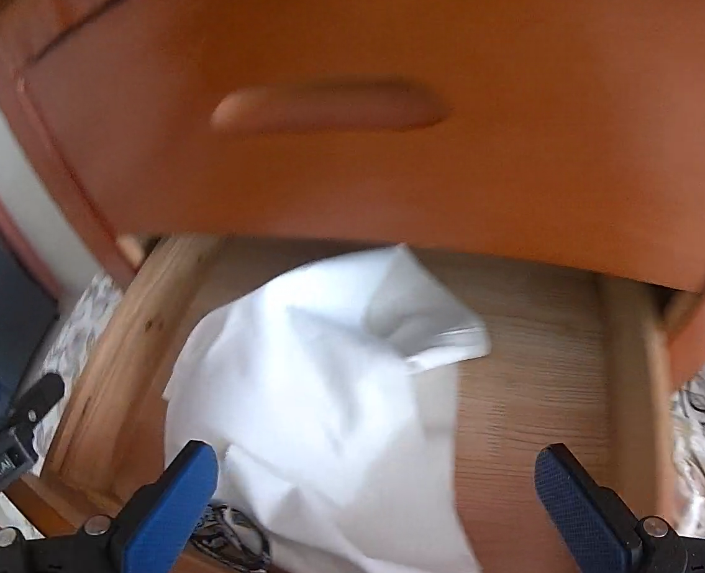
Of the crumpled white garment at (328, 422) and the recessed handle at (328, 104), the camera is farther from the crumpled white garment.
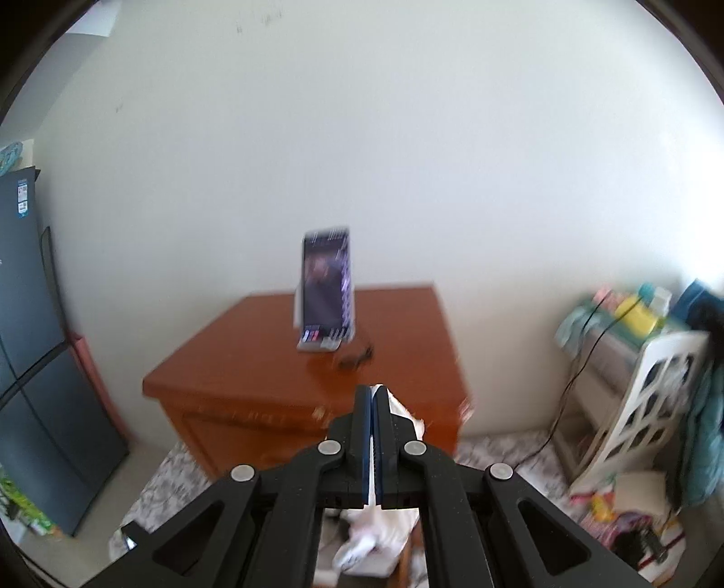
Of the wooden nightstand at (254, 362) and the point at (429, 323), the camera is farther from the point at (429, 323).
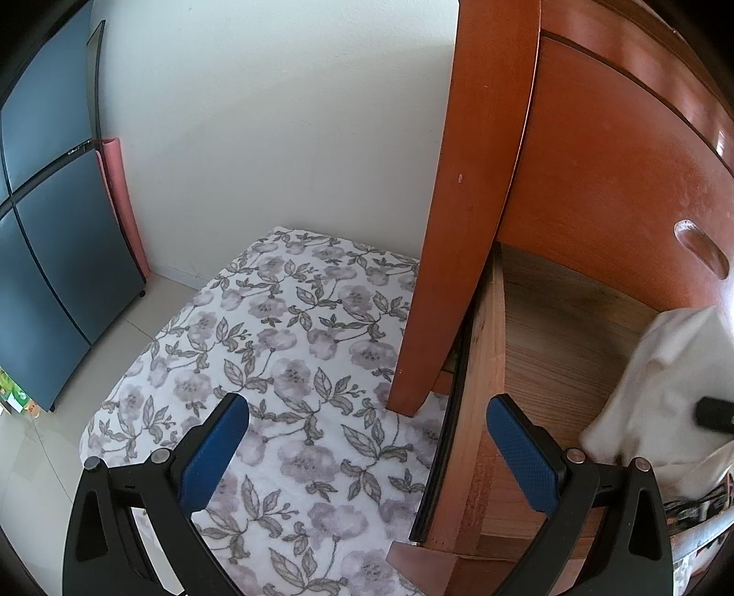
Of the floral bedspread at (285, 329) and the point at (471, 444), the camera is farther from the floral bedspread at (285, 329).
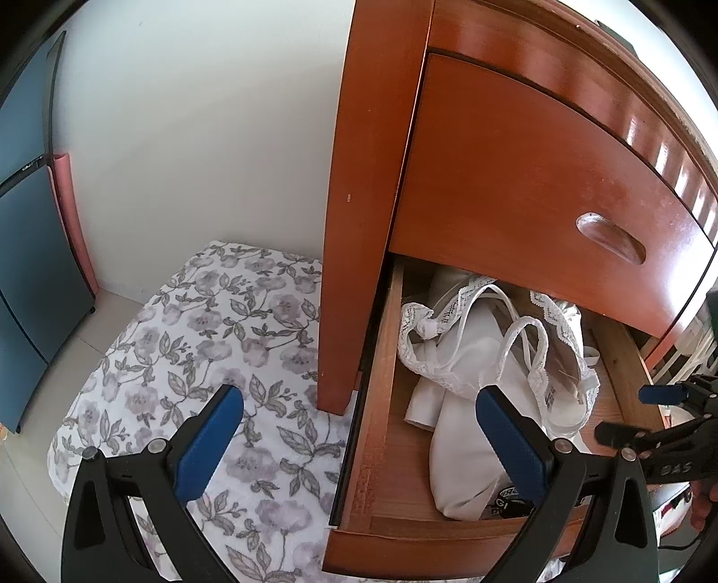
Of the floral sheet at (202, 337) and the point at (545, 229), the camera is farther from the floral sheet at (202, 337).
